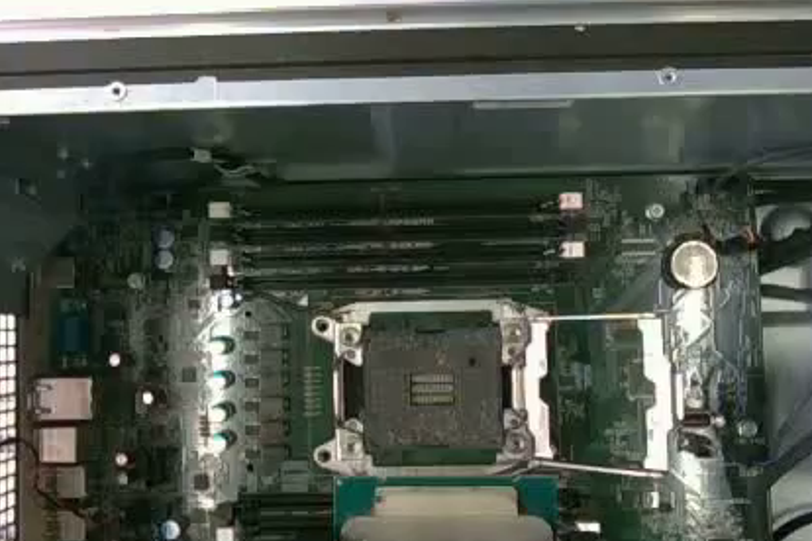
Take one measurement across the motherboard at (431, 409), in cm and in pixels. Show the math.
Real size: about 30.1 cm
Opposite edges: (38, 409), (761, 409)
Size in the image = 761 - 38 = 723 px
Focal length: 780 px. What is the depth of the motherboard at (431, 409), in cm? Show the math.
Distance = focal length * real size / size in the image = 780 * 30.1 / 723 = 32.5 cm
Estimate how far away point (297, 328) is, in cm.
34.0
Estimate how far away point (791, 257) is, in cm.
34.7
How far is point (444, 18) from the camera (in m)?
0.371
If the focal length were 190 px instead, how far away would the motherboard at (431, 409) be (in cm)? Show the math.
Distance = focal length * real size / size in the image = 190 * 30.1 / 723 = 7.9 cm
